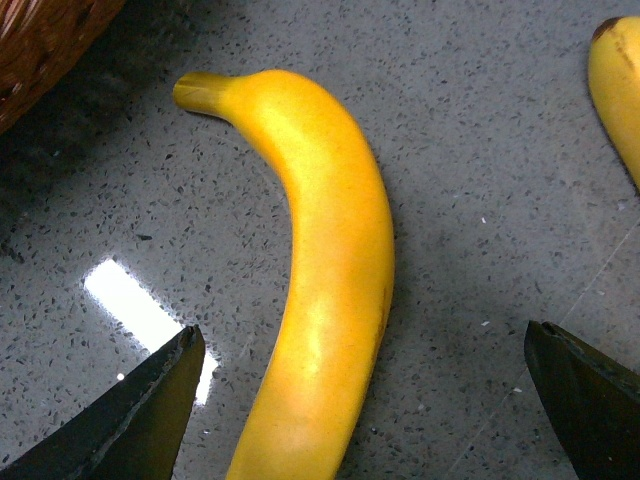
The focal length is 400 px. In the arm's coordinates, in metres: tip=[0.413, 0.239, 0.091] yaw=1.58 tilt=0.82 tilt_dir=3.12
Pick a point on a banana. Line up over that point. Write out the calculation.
Banana: at (331, 250)
Going straight down, the gripper lands at: (342, 340)
Offset right in the image ≈ -0.004 m
Offset up in the image ≈ 0.029 m
Image right, in the arm's axes = (cos(yaw), sin(yaw)) = (cos(1.58), sin(1.58)) = (-0.009, 1.000)
Image up, in the arm's axes = (-sin(yaw), cos(yaw)) = (-1.000, -0.009)
Move = offset right × image right + offset up × image up = -0.004 × (-0.009, 1.000) + 0.029 × (-1.000, -0.009) = (-0.029, -0.004) m
New position = tip + move = (0.413, 0.239) + (-0.029, -0.004) = (0.384, 0.235) m
Length of the move = √((-0.029)² + (-0.004)²) = 0.029 m
Lined up already (within 0.02 m)? 0.029 ≥ 0.02, so no
